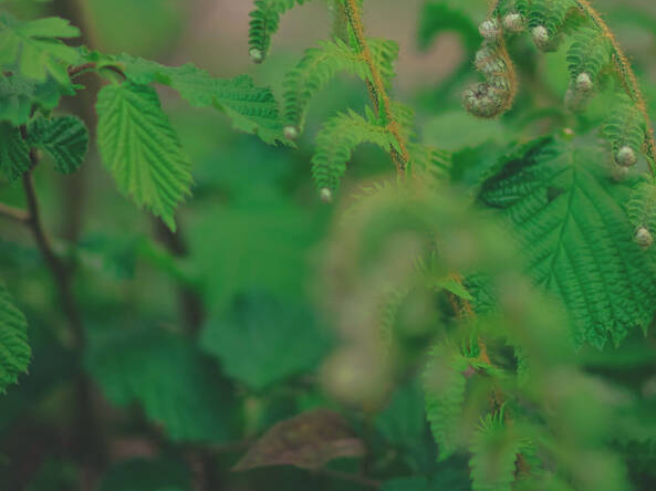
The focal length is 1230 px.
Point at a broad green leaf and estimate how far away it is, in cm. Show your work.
Pixel: (576, 234)
Opposite edges: (522, 146), (631, 327)
Apparent size = sqrt((631 - 522)^2 + (327 - 146)^2) = 211 px
Actual size: about 8.5 cm
Depth = focal length * actual size / apparent size = 1230 * 8.5 / 211 = 49.5 cm
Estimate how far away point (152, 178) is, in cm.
46.0
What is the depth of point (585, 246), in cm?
49.2
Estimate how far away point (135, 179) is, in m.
0.457
